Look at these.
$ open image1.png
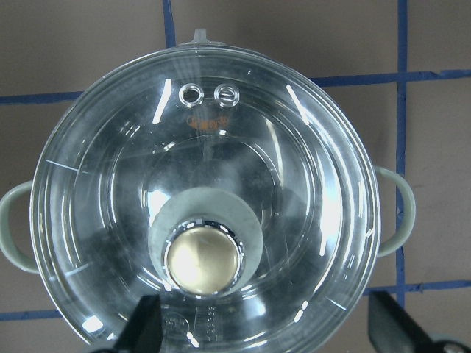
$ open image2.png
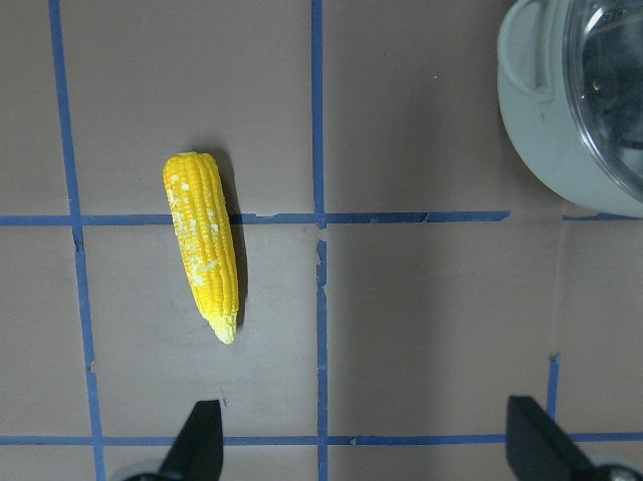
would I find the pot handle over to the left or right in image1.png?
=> left
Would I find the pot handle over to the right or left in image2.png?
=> right
